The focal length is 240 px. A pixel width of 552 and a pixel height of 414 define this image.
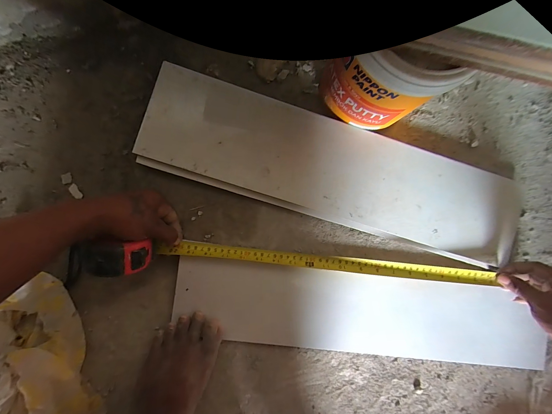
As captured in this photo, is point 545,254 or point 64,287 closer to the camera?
point 64,287

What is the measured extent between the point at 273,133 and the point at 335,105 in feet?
0.328

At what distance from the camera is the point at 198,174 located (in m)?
0.359

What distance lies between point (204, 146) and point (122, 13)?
247mm

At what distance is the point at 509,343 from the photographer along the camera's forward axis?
41.1 cm

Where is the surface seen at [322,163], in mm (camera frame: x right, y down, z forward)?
(70, -65, 366)

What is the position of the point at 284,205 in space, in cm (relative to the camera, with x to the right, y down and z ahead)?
(1.2, -0.2, 37.1)

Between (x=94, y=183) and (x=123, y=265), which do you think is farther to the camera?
(x=94, y=183)

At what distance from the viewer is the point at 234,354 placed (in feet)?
1.240

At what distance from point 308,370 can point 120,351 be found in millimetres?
289

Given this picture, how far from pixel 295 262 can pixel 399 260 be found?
18.0cm

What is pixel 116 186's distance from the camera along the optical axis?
0.376m

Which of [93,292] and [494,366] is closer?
[93,292]

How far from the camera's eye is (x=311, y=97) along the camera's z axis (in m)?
0.397

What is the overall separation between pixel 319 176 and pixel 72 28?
1.418ft

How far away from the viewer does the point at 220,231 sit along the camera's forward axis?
1.245 feet

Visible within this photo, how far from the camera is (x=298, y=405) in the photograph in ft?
1.257

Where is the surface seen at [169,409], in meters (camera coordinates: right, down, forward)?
(-0.138, 0.262, 0.317)

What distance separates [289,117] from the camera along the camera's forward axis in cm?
36.3

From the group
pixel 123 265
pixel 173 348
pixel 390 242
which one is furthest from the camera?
pixel 390 242

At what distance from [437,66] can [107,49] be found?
1.474ft

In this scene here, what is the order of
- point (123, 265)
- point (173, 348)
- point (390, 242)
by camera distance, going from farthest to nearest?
point (390, 242) → point (173, 348) → point (123, 265)

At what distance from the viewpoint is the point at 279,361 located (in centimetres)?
38.4
